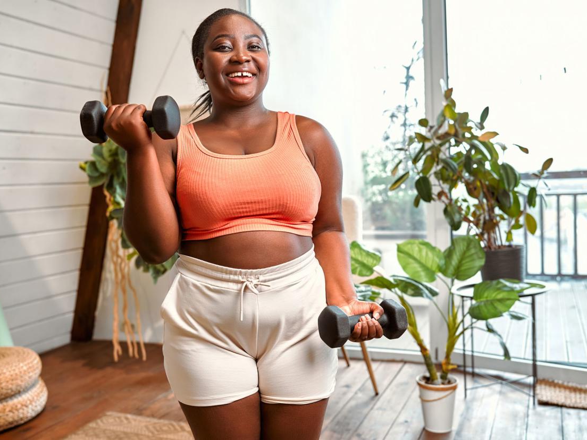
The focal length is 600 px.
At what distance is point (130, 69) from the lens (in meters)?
3.61

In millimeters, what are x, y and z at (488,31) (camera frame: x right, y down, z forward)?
(926, -896, 2884)

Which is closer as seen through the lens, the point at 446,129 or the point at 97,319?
the point at 446,129

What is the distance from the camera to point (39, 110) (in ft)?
10.5

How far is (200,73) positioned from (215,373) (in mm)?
590

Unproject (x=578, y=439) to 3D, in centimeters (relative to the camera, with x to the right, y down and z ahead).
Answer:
(103, 79, 220)

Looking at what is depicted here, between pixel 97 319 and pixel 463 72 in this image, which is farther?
pixel 97 319

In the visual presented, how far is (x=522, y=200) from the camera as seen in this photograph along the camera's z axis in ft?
9.48

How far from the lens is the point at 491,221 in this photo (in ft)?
8.44

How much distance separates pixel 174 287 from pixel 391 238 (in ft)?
7.33

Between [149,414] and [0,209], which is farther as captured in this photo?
[0,209]

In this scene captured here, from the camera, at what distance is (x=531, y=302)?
2718mm

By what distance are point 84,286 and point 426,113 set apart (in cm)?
231

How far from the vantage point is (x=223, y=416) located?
1.01 m

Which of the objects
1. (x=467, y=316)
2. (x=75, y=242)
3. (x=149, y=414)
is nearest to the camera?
(x=149, y=414)

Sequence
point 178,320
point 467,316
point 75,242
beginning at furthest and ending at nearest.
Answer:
point 75,242 → point 467,316 → point 178,320

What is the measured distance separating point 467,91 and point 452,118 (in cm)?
55

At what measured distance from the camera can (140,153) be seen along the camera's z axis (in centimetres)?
98

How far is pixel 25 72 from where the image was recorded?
3068 millimetres

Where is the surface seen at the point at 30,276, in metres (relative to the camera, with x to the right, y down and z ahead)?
(-1.50, 0.32, 3.42)

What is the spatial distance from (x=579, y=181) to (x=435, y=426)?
4.28 ft

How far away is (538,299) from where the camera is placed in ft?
9.65

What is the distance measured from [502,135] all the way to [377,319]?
2115 millimetres
